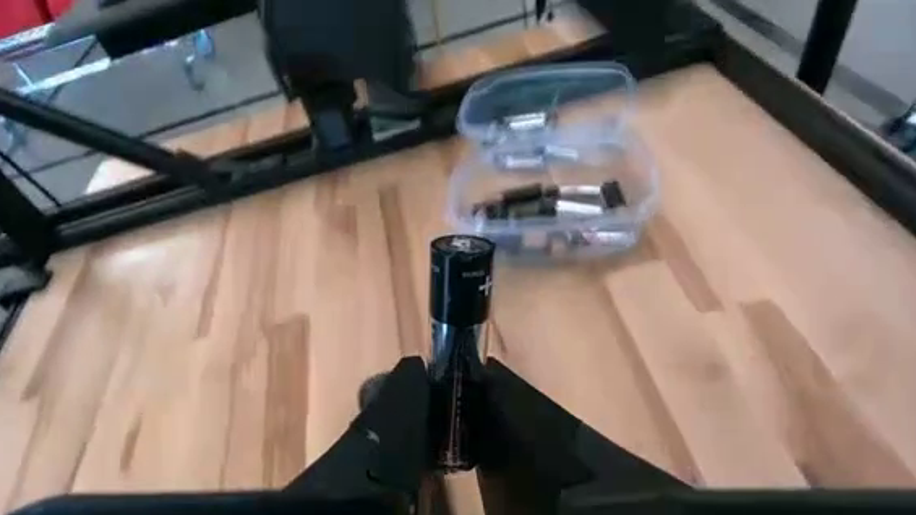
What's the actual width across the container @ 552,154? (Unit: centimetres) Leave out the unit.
16.3
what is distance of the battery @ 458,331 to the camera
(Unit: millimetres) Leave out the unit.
96
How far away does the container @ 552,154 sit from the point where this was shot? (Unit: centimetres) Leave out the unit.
45.9
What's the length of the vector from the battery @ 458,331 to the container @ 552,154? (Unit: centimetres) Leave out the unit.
40.3
